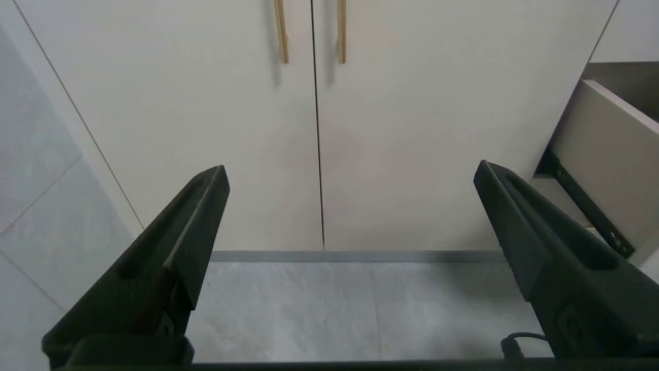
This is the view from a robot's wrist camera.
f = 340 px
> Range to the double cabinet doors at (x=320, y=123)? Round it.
21 inches.
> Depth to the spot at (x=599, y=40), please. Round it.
17 inches.
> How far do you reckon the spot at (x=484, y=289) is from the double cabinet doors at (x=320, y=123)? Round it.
22 inches.
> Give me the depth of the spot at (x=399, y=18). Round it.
17 inches.
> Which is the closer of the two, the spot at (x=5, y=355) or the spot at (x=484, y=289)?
The spot at (x=5, y=355).
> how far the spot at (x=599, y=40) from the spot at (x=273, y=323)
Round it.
30 inches.
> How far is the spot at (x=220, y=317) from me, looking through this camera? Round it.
30 inches.
